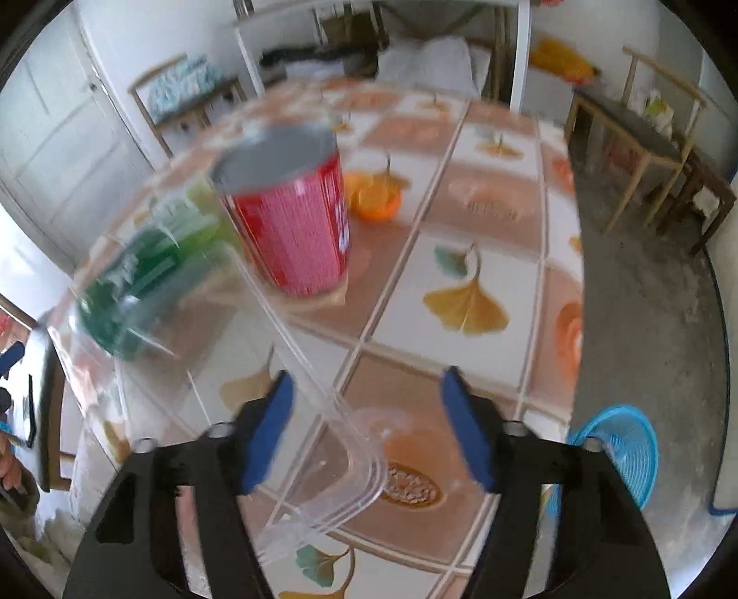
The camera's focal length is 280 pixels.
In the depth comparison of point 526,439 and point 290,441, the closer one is point 526,439.
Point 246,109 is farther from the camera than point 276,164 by 332 millimeters.
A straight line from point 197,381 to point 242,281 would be 86 millimeters long.
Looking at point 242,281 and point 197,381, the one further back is point 242,281.
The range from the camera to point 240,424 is 77 millimeters.
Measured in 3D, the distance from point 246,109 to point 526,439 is 671 millimeters.
